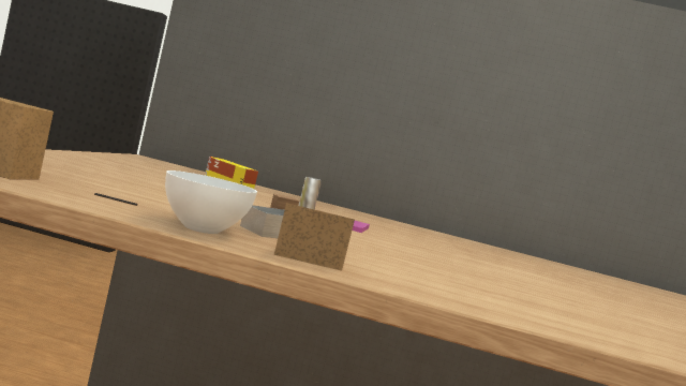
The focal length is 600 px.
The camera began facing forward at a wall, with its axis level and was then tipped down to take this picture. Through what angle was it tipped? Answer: 4°
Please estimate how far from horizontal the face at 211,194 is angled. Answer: 83°
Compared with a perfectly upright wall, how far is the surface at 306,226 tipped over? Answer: 0°
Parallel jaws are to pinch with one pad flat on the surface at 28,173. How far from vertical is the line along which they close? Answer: 89°
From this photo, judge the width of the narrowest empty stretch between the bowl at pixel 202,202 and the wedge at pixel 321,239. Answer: 2 inches
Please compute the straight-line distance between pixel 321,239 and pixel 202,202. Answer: 5 inches
